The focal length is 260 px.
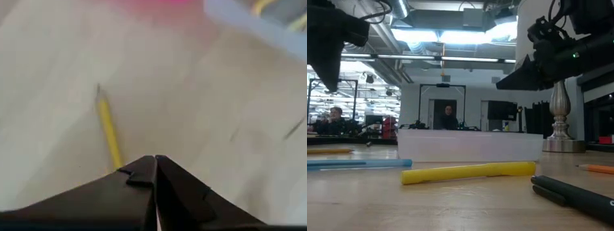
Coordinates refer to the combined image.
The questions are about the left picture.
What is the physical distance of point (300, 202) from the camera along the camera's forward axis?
235 millimetres

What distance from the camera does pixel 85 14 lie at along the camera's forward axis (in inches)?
8.00

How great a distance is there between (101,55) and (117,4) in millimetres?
42

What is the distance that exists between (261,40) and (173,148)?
0.374 ft

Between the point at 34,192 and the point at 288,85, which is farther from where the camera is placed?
the point at 288,85

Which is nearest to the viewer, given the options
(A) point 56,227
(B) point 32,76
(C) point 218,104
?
(A) point 56,227

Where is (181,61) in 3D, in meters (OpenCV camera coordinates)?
(0.021, -0.043, 0.217)

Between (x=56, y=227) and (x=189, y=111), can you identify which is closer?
(x=56, y=227)

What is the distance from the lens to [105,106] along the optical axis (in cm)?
20.6

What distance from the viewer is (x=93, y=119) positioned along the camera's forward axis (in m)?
0.20

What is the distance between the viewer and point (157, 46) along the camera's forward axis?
0.21 meters

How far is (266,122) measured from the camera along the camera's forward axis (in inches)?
9.02

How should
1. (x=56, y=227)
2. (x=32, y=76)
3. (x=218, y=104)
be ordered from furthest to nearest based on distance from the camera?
1. (x=218, y=104)
2. (x=32, y=76)
3. (x=56, y=227)

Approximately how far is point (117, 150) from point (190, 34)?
0.11 meters

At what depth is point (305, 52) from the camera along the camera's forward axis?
230 mm

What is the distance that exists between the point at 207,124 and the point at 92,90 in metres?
0.10

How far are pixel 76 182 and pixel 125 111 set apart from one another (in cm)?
7.0

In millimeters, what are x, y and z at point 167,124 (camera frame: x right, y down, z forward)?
(10, 8, 215)

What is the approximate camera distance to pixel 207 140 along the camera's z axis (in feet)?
0.72

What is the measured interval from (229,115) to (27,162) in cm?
16.8

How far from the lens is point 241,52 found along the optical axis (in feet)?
0.74

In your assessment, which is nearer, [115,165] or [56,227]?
[56,227]

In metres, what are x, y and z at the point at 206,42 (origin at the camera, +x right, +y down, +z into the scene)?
(0.042, -0.059, 0.220)
